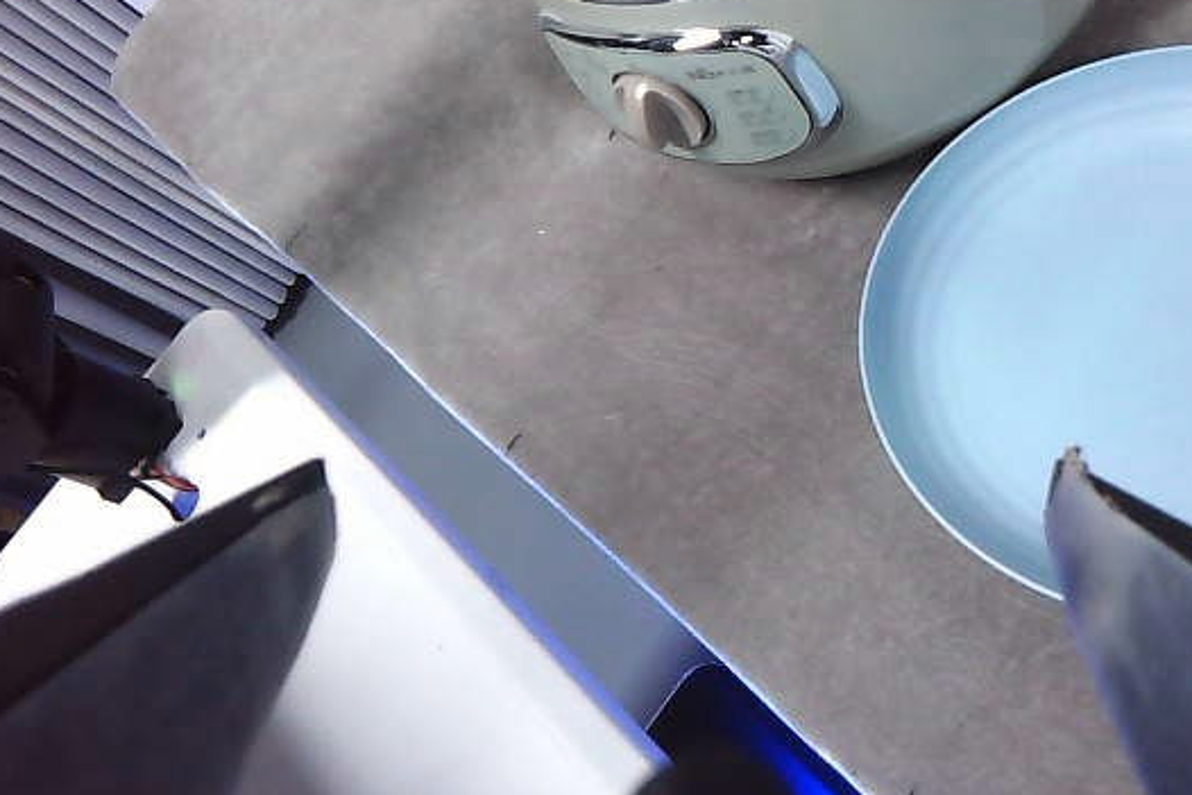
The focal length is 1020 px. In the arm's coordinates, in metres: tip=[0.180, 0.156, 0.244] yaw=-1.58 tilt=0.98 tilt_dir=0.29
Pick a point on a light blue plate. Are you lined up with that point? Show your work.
Light blue plate: pixel (1143, 270)
Where the gripper would land, going straight down: (992, 741)
Offset right in the picture ≈ 0.075 m
Offset up in the picture ≈ 0.145 m
Picture right, in the arm's axes = (cos(yaw), sin(yaw)) = (cos(-1.58), sin(-1.58)) = (-0.009, -1.000)
Picture up, in the arm's axes = (-sin(yaw), cos(yaw)) = (1.000, -0.009)
Move = offset right * picture right + offset up * picture up = 0.075 * (-0.009, -1.000) + 0.145 * (1.000, -0.009) = (0.144, -0.076) m
Goal = tip + move = (0.180, 0.156) + (0.144, -0.076) = (0.324, 0.080) m
Length of the move = sqrt(0.144^2 + (-0.076)^2) = 0.163 m
Lined up (within 0.02 m)? 0.163 >= 0.02, so no
